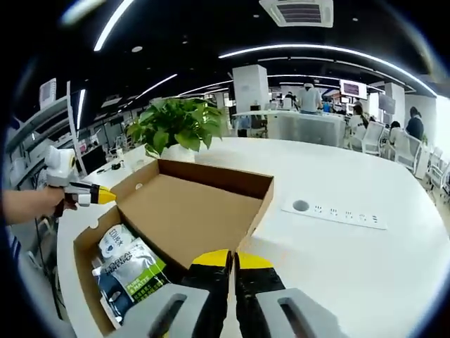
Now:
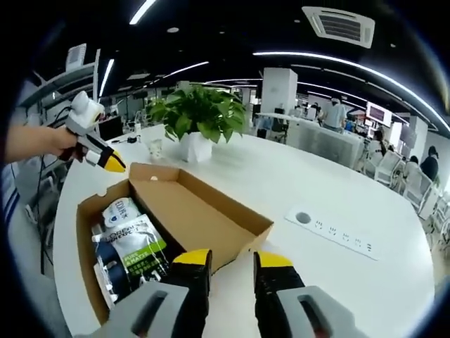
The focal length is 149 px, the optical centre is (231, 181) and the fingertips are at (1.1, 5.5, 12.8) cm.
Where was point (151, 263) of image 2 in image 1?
[154, 286]
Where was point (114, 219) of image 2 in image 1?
[110, 248]
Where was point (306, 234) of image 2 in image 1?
[307, 220]
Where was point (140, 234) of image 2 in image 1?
[138, 259]
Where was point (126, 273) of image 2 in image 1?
[132, 301]
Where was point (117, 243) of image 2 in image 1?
[117, 273]
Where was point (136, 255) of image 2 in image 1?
[137, 281]
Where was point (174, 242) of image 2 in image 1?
[171, 261]
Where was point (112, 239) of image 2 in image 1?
[111, 270]
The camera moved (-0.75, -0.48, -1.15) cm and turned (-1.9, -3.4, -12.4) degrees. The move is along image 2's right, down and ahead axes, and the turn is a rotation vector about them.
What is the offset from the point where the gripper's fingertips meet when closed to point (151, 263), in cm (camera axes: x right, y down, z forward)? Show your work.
Match in image 1: (154, 286)
Lens distortion: too large to triangulate
Depth by eye ≈ 15.8 cm
Right of the camera ≈ -10.9 cm
Down from the camera ≈ 11.0 cm
From the fingertips = (right, down, depth) - fingertips = (-10.9, 11.0, 15.8) - (1.1, 5.5, 12.8) = (-12.0, 5.5, 3.0) cm
If I closed now, would that point be between the fingertips? no
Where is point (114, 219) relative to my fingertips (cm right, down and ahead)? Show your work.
Match in image 1: (110, 248)
Lens distortion: too large to triangulate
Depth by eye ≈ 20.6 cm
Right of the camera ≈ -21.8 cm
Down from the camera ≈ 7.0 cm
From the fingertips = (right, down, depth) - fingertips = (-21.8, 7.0, 20.6) - (1.1, 5.5, 12.8) = (-22.9, 1.5, 7.8) cm
If I closed now, would that point be between the fingertips? no
